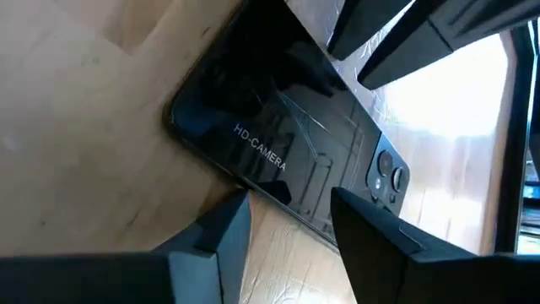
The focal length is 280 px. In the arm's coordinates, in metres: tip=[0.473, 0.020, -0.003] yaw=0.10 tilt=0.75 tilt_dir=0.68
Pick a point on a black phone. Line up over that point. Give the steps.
Black phone: pixel (279, 160)
Where the gripper would land: (284, 196)
Offset right in the image ≈ -0.002 m
Offset up in the image ≈ 0.015 m
Image right, in the arm's axes = (cos(yaw), sin(yaw)) = (cos(0.10), sin(0.10)) = (0.995, 0.100)
Image up, in the arm's axes = (-sin(yaw), cos(yaw)) = (-0.100, 0.995)
Move = offset right · image right + offset up · image up = -0.002 · (0.995, 0.100) + 0.015 · (-0.100, 0.995) = (-0.003, 0.015) m
Goal = tip + move = (0.473, 0.020) + (-0.003, 0.015) = (0.470, 0.035) m
Distance to move = √((-0.003)² + 0.015²) = 0.015 m
Lined up before the move (within 0.02 m)? 0.015 < 0.02, so yes
